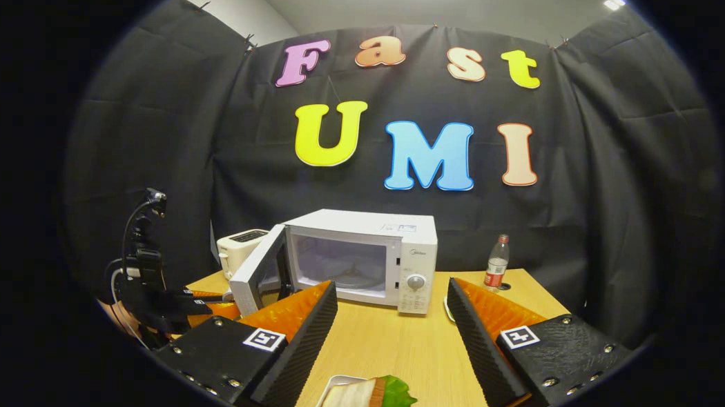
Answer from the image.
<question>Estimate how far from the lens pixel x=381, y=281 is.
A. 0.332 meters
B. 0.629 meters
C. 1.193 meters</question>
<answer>B</answer>
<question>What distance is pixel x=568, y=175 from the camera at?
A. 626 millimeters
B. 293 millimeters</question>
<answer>A</answer>
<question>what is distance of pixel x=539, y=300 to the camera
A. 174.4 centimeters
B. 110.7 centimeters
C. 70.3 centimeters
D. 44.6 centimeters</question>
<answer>D</answer>
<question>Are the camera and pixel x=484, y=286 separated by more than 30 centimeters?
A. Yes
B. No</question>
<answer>A</answer>
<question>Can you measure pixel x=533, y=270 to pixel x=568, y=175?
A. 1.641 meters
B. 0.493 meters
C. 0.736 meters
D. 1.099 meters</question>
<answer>B</answer>
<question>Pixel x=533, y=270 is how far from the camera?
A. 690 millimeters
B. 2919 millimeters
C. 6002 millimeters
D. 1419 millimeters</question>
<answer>A</answer>
